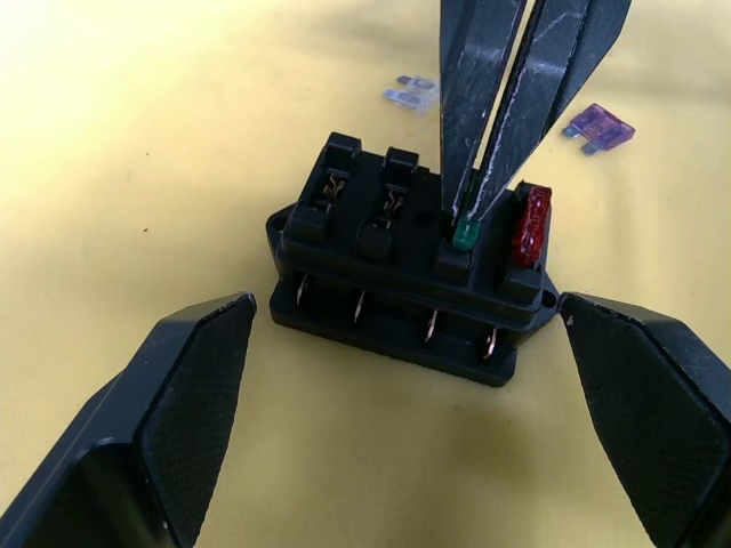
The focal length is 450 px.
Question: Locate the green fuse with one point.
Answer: <465, 236>

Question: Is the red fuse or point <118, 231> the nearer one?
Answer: the red fuse

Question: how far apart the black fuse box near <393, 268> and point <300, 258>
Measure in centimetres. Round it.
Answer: 2 centimeters

